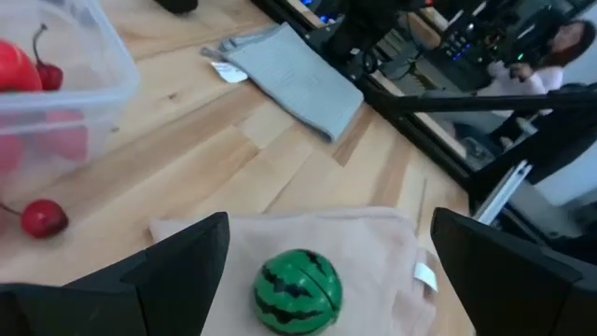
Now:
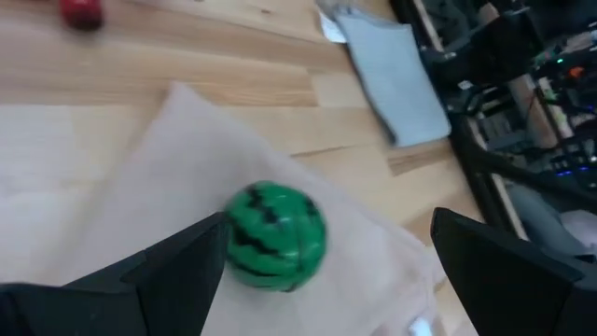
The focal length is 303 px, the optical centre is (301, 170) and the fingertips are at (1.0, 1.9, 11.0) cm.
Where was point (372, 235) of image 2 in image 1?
[357, 229]
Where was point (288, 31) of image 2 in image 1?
[199, 100]
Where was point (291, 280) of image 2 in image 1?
[332, 317]
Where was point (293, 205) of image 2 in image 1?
[300, 267]
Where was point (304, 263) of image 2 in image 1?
[333, 300]
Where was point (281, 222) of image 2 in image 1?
[302, 285]
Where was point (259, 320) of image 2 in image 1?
out of view
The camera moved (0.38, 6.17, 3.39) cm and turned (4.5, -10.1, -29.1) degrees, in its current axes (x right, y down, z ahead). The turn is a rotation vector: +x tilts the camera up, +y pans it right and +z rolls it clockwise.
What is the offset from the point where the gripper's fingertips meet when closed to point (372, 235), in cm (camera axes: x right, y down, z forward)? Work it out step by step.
In image 1: (357, 229)
Lens distortion: small
Without the rotation = (357, 229) rotated by (-4.5, 10.1, 29.1) degrees = (369, 291)
Disparity in y = 291 - 235 = 56 px
Pixels from centre = 291 - 170 = 121 px
Depth = (focal length · move down - pixels from centre · move ahead) / disparity = (303 · 6.17 - 121 · 3.39) / 56 = (1869.51 - 410.19) / 56 = 1459.32 / 56 = 26.1 cm
Right of the camera = (x - centre x) · depth / focal length = (372 - 301) · 26.1 / 303 = 6.1 cm
Down from the camera = (y - centre y) · depth / focal length = (235 - 170) · 26.1 / 303 = 5.6 cm
Offset = (right, down, depth) - fingertips = (6.1, 5.6, 26.1) - (1.0, 1.9, 11.0) = (5.1, 3.7, 15.1) cm
Between the fingers? no
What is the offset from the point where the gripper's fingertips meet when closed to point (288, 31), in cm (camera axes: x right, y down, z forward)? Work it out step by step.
In image 1: (199, 100)
Lens distortion: small
Without the rotation = (199, 100) rotated by (-4.5, 10.1, 29.1) degrees = (293, 100)
Disparity in y = 100 - 31 = 69 px
Pixels from centre = 100 - 170 = -70 px
Depth = (focal length · move down - pixels from centre · move ahead) / disparity = (303 · 6.17 - (-70) · 3.39) / 69 = (1869.51 - (-237.3)) / 69 = 2106.81 / 69 = 30.5 cm
Right of the camera ≈ -1.3 cm
Down from the camera ≈ -14.2 cm
Offset = (right, down, depth) - fingertips = (-1.3, -14.2, 30.5) - (1.0, 1.9, 11.0) = (-2.3, -16.1, 19.5) cm
Between the fingers? no
